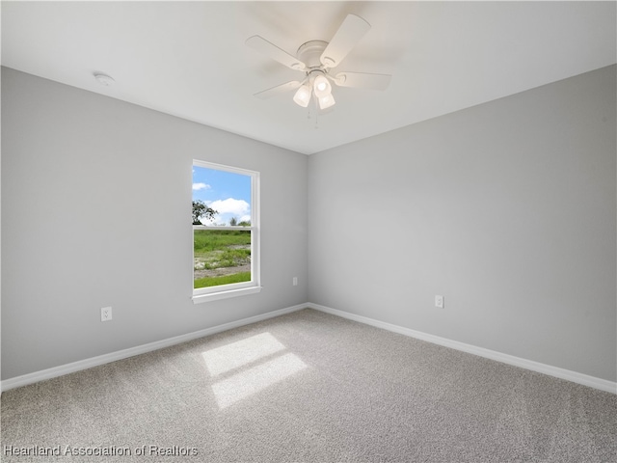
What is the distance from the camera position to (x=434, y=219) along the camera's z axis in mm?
3023

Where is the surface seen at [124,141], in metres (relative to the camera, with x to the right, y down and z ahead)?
(-1.70, -0.83, 2.62)

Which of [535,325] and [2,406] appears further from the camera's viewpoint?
[535,325]

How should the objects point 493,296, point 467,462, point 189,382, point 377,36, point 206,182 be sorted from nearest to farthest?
point 467,462 → point 377,36 → point 189,382 → point 493,296 → point 206,182

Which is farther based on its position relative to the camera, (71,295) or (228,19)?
(71,295)

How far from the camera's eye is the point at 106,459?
1.47 m

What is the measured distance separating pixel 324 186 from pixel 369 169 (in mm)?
770

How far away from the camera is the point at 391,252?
3.38 m

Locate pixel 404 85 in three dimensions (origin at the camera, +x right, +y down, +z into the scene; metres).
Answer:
(0.80, -1.21, 2.35)

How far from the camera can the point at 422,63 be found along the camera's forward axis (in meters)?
2.05

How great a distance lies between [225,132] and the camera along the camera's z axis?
3371 mm

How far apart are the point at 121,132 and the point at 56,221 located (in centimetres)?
94

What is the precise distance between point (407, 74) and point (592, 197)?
1.68 meters

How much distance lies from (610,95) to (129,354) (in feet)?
14.6

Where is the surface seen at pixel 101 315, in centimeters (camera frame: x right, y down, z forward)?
(-182, 74, 249)

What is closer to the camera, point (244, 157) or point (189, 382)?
point (189, 382)

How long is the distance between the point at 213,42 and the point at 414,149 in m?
2.26

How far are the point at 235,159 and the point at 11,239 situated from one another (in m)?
2.13

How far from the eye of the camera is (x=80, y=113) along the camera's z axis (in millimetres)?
2389

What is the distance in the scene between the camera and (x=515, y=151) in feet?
8.19

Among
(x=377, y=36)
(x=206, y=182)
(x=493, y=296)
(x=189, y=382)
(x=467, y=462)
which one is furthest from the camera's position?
(x=206, y=182)

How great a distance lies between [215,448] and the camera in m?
1.55

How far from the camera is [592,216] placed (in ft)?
7.05
